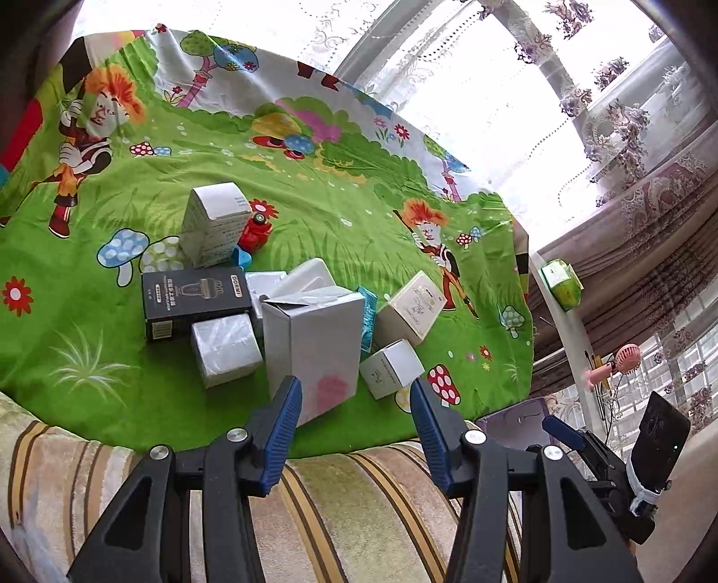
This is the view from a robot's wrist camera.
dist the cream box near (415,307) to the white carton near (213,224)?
21 cm
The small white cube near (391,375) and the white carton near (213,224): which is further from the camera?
the small white cube
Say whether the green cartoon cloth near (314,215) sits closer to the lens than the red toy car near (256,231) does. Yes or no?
no
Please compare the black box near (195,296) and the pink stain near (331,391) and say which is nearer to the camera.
the black box
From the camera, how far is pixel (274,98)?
37 cm
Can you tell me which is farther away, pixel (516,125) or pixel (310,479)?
pixel (516,125)
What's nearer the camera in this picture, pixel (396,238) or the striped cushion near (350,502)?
the striped cushion near (350,502)
